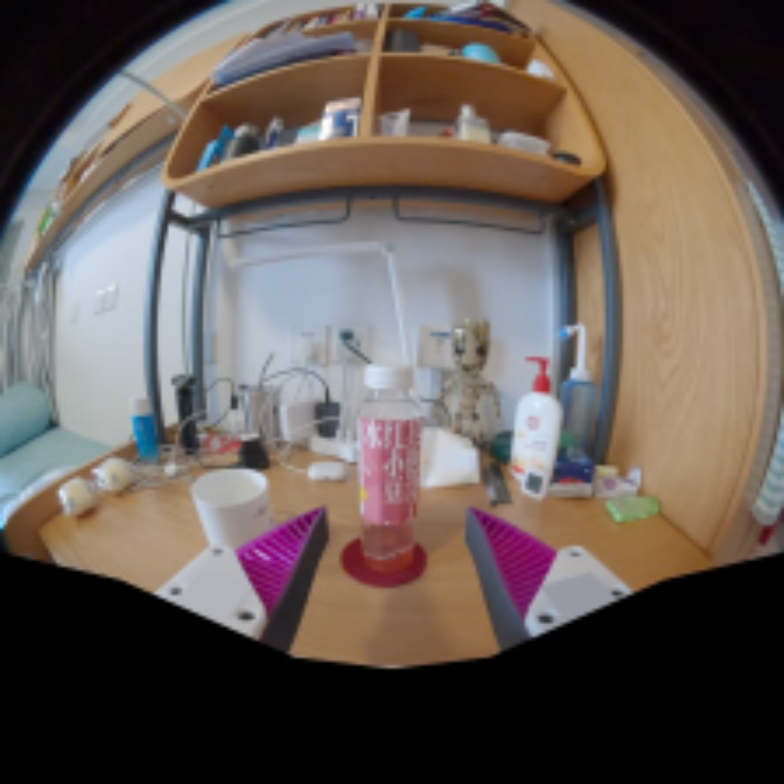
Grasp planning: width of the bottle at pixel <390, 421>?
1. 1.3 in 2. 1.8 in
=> 2
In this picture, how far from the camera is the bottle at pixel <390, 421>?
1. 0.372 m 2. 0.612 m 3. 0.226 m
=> 3
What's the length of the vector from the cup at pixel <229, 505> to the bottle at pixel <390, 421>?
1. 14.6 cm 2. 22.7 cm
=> 1
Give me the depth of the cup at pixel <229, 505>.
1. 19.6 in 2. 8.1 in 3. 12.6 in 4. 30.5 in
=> 2
